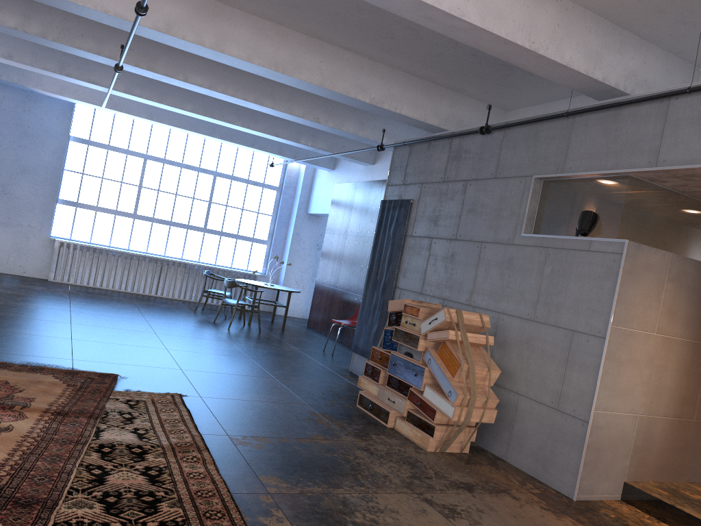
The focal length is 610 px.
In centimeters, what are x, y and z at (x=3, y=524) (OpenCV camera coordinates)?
(-174, 116, 283)

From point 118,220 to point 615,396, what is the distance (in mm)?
11257

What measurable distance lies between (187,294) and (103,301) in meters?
2.68

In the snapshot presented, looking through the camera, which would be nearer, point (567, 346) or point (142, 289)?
point (567, 346)

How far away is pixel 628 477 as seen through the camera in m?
5.17

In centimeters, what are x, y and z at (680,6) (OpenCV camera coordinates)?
(235, -208, 469)

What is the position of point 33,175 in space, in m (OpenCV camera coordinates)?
(-6.88, -2.02, 12.17)

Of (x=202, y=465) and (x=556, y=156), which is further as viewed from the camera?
(x=556, y=156)

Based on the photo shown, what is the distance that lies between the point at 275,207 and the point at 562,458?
10.8m

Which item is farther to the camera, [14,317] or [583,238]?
[14,317]

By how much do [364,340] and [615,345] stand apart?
13.5 feet

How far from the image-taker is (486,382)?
5601mm

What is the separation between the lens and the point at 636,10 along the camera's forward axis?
4880 millimetres

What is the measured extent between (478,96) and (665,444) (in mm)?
4722

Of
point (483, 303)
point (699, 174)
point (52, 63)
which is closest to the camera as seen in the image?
point (699, 174)

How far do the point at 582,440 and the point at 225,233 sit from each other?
10.8 m

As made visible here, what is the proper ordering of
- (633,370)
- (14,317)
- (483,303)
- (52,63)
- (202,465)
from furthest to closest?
(52,63), (14,317), (483,303), (633,370), (202,465)

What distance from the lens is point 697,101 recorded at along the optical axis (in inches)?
178

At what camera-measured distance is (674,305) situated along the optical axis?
5213 mm

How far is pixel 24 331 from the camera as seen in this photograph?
7119 mm

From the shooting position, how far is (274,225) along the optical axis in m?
14.6

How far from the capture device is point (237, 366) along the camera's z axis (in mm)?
7517

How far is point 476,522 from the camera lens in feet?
13.2
